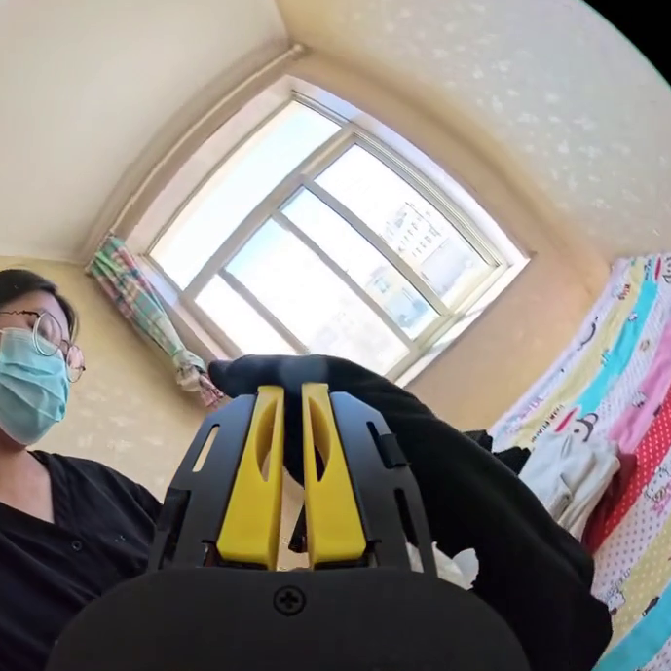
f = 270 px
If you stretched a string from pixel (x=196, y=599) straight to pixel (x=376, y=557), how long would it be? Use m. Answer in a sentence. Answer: distance from pixel (x=196, y=599) to pixel (x=376, y=557) is roughly 0.042 m
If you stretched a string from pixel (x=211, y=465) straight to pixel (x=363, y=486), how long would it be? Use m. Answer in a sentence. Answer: distance from pixel (x=211, y=465) to pixel (x=363, y=486) is roughly 0.046 m
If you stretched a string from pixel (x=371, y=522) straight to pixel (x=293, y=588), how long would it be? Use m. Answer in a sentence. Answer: distance from pixel (x=371, y=522) to pixel (x=293, y=588) is roughly 0.028 m
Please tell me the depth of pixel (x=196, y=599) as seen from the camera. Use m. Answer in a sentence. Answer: Pixel (x=196, y=599) appears at a camera distance of 0.030 m.
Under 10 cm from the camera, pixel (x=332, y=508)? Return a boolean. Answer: True
